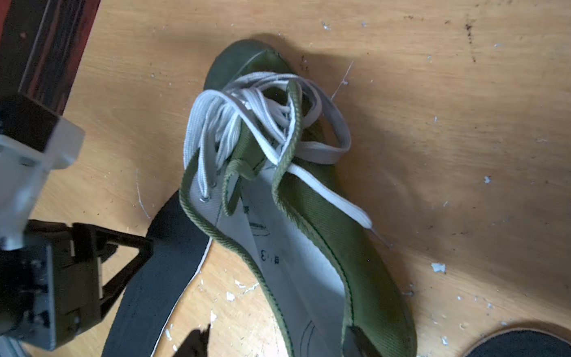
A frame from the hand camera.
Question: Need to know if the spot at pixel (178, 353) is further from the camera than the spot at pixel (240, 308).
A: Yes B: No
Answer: B

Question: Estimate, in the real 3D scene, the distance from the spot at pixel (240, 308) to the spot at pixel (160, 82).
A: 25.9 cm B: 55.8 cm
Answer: A

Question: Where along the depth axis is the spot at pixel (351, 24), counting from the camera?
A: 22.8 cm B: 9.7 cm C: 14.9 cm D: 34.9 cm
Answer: A

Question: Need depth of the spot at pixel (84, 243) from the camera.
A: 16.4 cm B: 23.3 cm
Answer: A

